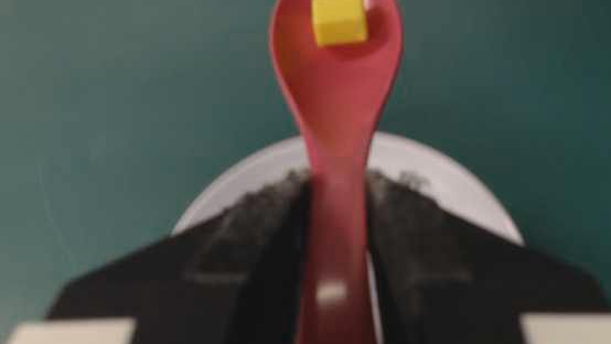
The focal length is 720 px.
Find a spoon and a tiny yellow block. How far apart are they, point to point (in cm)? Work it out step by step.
Spoon: at (336, 87), depth: about 17.4 cm
Tiny yellow block: at (336, 13), depth: about 17.6 cm
Gap in the image plane: about 1.8 cm
Depth gap = 17.6 - 17.4 = 0.2 cm
Distance = sqrt(gap in the image plane^2 + depth gap^2) = sqrt(1.8^2 + 0.2^2) = 1.8 cm
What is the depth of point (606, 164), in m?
0.36
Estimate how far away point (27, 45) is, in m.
0.43
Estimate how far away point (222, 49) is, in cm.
42.0
